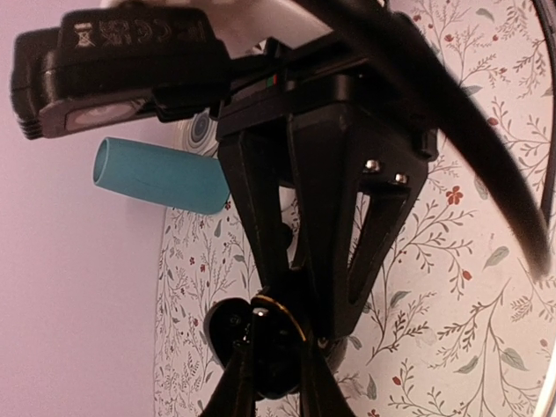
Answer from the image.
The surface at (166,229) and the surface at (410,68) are 640 millimetres apart.
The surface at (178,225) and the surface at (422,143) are 569 millimetres apart.
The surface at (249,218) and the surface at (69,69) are 86 millimetres apart.
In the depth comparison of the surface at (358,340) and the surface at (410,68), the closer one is the surface at (410,68).
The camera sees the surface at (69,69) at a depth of 43 millimetres.
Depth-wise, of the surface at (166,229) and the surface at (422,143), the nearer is the surface at (422,143).
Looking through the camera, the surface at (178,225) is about 606 millimetres away.
